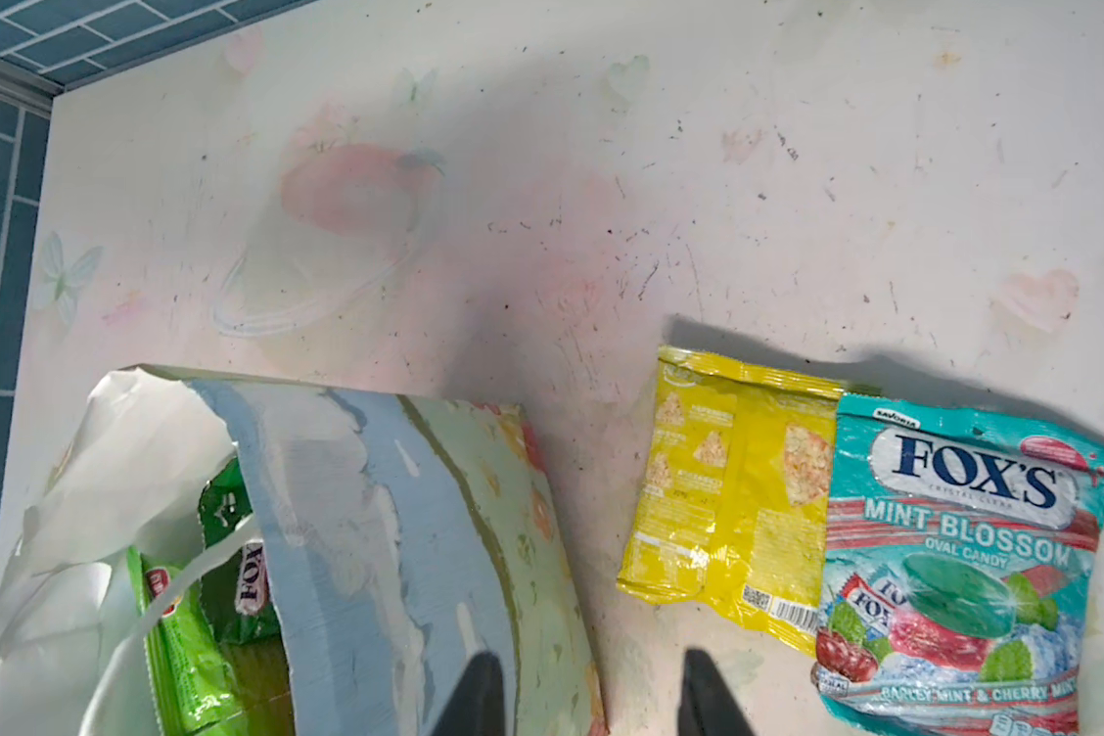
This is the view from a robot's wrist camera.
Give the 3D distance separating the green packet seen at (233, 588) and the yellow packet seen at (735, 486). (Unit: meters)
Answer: 0.267 meters
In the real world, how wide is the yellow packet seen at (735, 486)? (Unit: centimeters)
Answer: 10.4 centimeters
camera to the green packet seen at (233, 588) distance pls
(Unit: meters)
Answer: 0.319 meters
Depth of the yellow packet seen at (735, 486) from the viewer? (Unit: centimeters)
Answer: 37.9 centimeters
